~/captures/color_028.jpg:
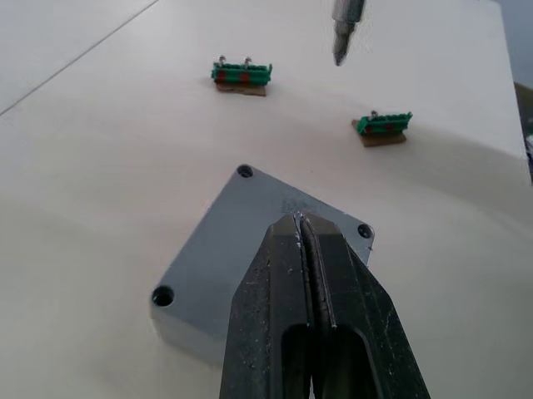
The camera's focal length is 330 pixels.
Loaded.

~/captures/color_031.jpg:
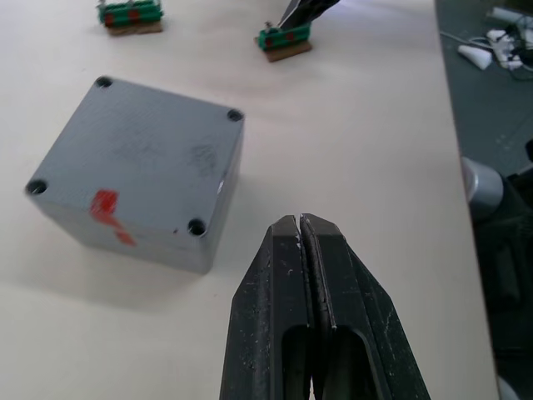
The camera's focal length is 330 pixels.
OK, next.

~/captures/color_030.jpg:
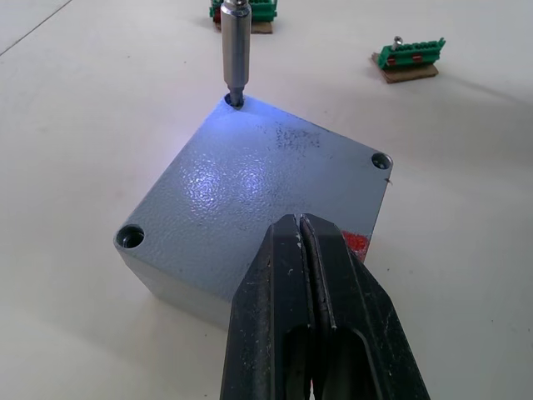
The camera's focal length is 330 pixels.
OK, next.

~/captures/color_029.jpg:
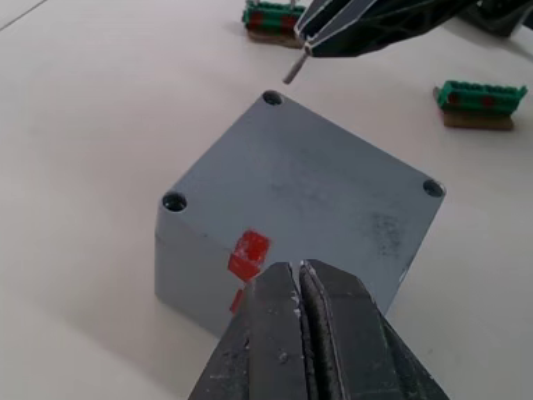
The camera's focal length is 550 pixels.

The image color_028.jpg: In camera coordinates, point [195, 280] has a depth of 12.1 centimetres.
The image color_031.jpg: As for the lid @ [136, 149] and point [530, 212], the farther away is point [530, 212].
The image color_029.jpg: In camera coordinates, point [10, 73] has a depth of 26.9 centimetres.
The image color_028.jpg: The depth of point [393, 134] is 28.3 centimetres.
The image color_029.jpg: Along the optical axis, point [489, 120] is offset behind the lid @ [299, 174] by 13.2 centimetres.
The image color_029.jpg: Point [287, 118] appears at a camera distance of 20.4 centimetres.
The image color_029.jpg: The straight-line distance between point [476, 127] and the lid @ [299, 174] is 17.0 centimetres.
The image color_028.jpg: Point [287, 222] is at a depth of 8.2 centimetres.
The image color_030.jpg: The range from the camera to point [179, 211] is 10.4 centimetres.
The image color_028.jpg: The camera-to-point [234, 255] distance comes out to 13.0 centimetres.
